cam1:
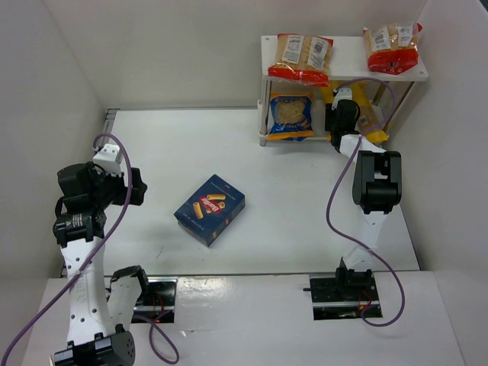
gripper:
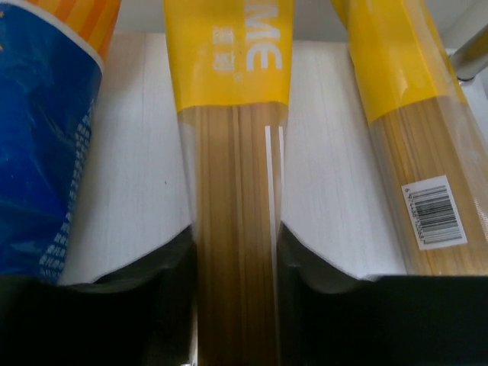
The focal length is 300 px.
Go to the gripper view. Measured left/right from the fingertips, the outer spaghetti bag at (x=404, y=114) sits 10 centimetres to the right.
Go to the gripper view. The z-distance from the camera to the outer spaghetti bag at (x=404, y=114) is 18 centimetres.
